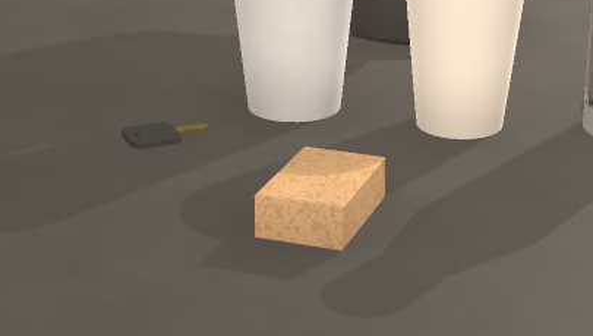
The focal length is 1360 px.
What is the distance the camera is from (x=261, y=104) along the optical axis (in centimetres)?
75.7

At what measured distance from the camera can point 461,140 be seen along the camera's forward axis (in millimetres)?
728

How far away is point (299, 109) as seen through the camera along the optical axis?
29.56 inches

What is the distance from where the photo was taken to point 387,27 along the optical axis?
0.884 metres

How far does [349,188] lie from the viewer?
24.06 inches
